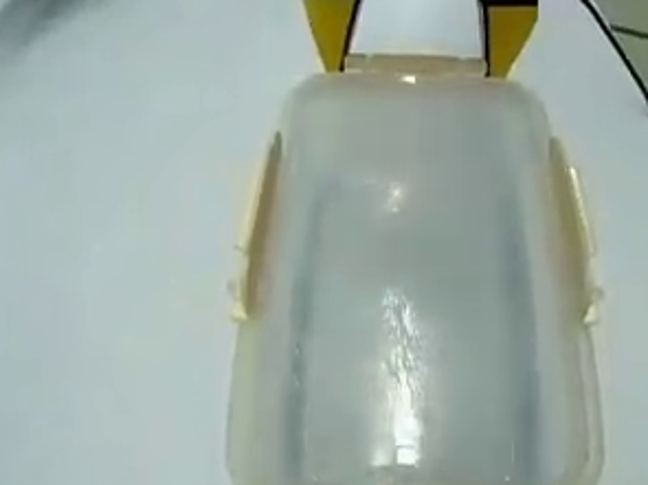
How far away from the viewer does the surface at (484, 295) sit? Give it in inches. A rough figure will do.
7 in
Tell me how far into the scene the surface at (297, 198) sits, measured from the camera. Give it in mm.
208 mm
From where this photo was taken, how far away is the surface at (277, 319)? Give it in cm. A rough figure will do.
19 cm
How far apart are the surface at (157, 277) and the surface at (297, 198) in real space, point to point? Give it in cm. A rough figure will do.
9 cm
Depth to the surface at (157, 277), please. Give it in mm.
238 mm
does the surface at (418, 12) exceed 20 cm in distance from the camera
yes
